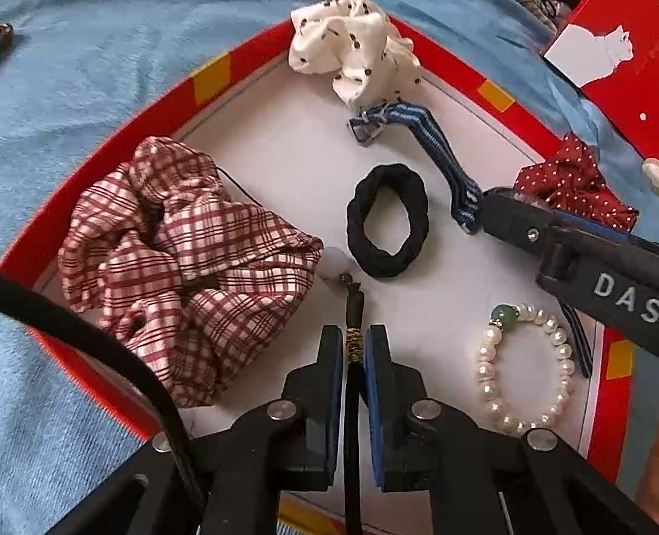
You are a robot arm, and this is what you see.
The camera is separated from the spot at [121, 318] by 9.3 centimetres.
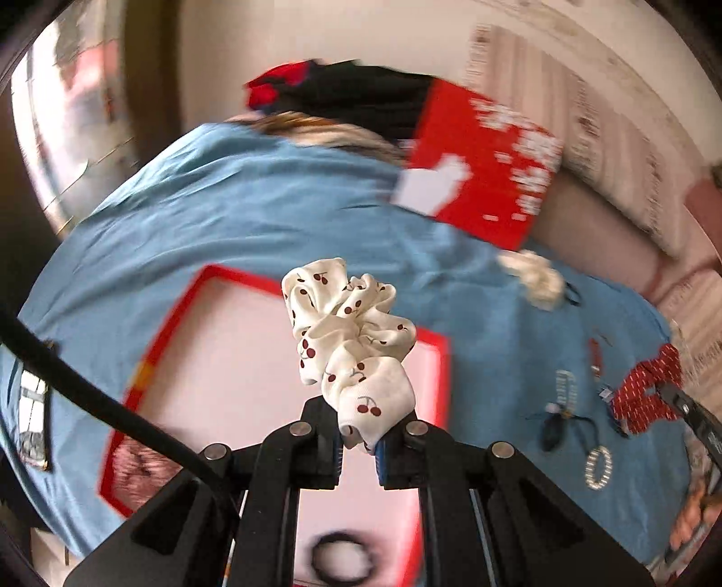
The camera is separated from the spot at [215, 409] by 20.4 centimetres.
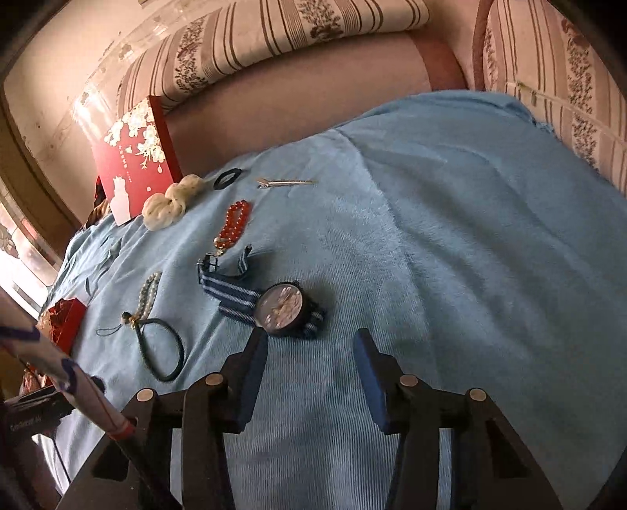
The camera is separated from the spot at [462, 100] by 28.1 centimetres.
